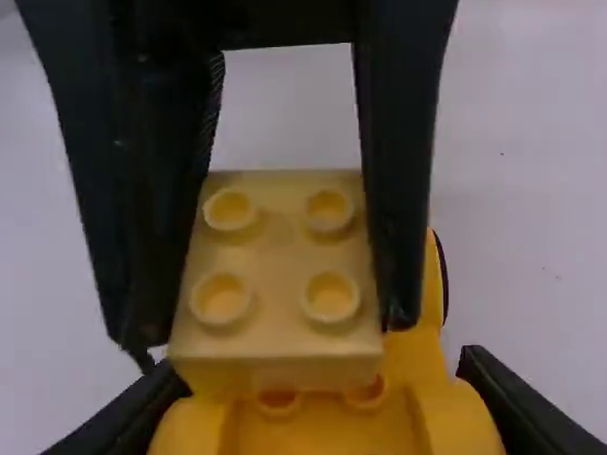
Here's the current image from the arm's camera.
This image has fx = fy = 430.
Lining up with the pale yellow block @ (281,248) — what's the left/right and up/down move for the gripper, in millimeters?
=> Left: 9 mm, then up: 36 mm.
Depth reading at the pale yellow block @ (281,248), in millimeters?
=> Approximately 72 mm.
